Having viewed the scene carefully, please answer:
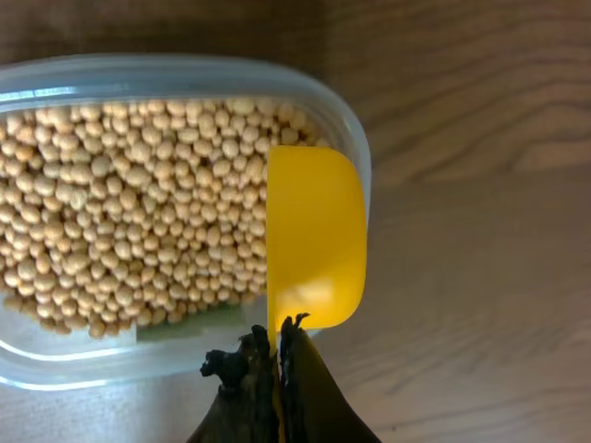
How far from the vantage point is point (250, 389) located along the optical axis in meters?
0.071

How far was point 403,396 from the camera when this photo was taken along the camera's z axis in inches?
13.24

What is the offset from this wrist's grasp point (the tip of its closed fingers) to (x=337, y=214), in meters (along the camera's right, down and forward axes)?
(0.020, -0.036, 0.020)

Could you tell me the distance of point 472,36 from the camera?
234mm

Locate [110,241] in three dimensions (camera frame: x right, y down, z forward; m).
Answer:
(-0.072, 0.008, 0.149)

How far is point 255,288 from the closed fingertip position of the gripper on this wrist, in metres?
0.091

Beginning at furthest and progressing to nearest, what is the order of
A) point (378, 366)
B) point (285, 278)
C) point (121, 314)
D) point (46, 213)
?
point (378, 366) → point (121, 314) → point (46, 213) → point (285, 278)

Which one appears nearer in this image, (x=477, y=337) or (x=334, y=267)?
(x=334, y=267)

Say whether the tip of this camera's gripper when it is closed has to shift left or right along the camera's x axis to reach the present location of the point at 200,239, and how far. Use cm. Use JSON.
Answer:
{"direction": "left", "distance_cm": 3.3}

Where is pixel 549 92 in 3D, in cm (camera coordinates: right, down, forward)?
(16.3, -8.3, 26.8)

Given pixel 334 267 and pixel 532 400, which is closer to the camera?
pixel 334 267

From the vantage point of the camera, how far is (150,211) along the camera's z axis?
156mm

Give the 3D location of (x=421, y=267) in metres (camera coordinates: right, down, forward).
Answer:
(0.087, 0.032, 0.288)

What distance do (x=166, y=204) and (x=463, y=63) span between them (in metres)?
0.189

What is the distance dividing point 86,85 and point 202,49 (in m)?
0.079

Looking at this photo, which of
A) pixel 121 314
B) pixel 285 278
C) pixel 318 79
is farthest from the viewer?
pixel 318 79

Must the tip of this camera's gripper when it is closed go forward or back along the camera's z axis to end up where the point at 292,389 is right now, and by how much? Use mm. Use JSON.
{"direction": "back", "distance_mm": 26}

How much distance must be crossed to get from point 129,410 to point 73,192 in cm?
17.6

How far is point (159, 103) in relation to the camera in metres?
0.140

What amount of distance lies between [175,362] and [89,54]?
0.461ft

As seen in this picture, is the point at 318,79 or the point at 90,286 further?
the point at 318,79

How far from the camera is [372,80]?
0.223 m

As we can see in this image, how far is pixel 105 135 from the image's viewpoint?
14.0 centimetres

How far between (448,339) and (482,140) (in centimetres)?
15.8

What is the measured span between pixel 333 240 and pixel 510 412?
1.283 feet

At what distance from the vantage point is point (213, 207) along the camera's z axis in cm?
16.5

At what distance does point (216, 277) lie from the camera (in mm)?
175
